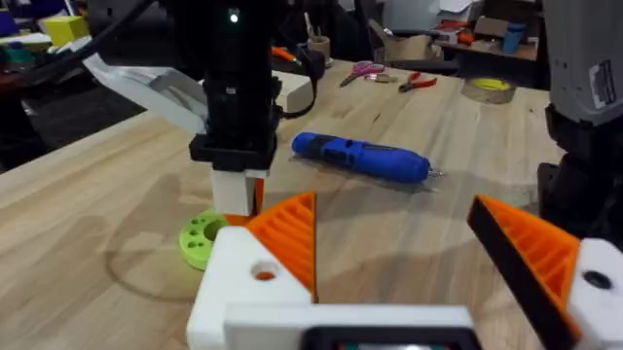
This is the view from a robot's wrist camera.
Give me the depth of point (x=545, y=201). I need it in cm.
45.1
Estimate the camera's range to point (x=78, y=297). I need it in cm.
34.0
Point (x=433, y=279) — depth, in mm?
362
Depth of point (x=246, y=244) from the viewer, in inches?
5.7
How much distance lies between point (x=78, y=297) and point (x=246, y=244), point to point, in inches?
11.4
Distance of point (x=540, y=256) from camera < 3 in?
No.
